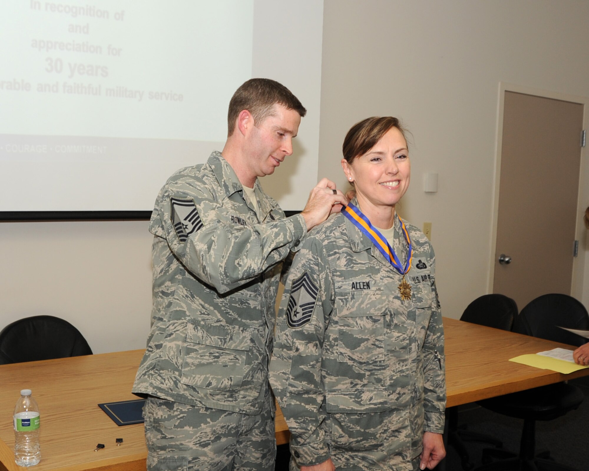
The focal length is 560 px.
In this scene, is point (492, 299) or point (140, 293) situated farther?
point (492, 299)

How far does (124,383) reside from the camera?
2283 mm

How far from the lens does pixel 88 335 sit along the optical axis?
2920mm

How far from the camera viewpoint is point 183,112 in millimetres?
2988

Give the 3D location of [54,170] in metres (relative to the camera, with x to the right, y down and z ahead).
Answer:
(-1.14, -0.31, 2.68)

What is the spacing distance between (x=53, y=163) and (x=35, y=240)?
15.3 inches

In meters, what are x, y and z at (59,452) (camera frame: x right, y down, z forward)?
(-0.68, 0.63, 1.64)

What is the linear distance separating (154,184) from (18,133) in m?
0.67

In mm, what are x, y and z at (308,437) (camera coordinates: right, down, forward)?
(38, 531, 1480)

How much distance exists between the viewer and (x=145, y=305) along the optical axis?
3.07 metres

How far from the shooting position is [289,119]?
5.87ft

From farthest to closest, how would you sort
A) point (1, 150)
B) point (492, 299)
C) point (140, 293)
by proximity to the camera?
point (492, 299) → point (140, 293) → point (1, 150)

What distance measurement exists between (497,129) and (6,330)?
373 cm

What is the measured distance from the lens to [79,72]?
2.68m

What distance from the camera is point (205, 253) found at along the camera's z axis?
1462 mm

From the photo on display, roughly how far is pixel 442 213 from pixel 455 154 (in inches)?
18.1

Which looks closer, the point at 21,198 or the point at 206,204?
the point at 206,204

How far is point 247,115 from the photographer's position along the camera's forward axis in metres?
1.77

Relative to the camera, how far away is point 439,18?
4.04m

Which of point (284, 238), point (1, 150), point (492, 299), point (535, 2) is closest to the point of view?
point (284, 238)

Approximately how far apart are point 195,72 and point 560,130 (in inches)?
134

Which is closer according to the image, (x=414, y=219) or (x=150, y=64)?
(x=150, y=64)

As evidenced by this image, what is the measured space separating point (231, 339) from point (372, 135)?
2.34 feet
